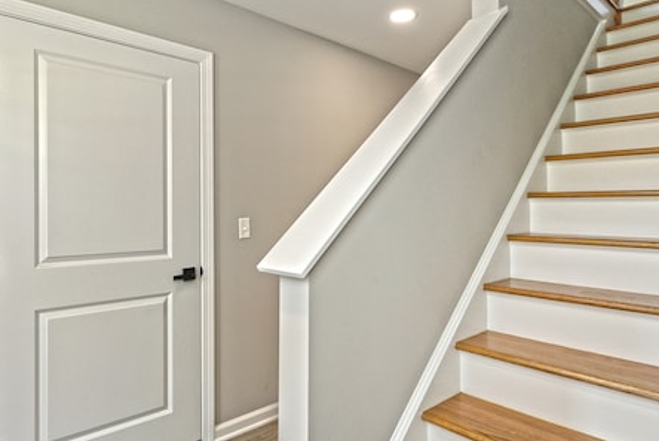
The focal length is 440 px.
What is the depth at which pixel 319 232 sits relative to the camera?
1.21 meters

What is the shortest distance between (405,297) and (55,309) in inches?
55.6

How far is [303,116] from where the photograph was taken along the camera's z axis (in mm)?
2719

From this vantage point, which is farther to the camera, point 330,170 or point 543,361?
point 330,170

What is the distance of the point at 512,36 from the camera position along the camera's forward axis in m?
2.10

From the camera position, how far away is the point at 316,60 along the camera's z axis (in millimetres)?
2779

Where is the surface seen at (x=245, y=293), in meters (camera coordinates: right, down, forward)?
(-0.48, 0.40, 2.42)

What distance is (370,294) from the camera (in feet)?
4.53

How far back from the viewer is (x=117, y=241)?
1902 mm

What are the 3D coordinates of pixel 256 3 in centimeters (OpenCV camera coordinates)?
(-40, -117, 231)

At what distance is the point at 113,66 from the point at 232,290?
4.11 ft

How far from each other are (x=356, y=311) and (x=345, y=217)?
0.30 m

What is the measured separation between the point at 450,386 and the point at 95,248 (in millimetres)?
1548

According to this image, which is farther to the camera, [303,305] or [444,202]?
[444,202]

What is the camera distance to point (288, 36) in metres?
2.59

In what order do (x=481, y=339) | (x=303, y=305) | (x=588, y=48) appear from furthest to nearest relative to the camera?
(x=588, y=48) → (x=481, y=339) → (x=303, y=305)

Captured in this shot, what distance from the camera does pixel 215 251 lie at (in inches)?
89.2

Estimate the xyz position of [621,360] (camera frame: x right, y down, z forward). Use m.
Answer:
(0.93, 0.45, 1.51)

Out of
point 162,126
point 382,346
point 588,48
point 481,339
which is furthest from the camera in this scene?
point 588,48

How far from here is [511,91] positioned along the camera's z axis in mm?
2087

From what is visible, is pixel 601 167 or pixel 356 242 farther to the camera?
pixel 601 167

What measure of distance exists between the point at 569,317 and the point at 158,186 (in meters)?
1.78

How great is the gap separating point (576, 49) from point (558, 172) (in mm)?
991
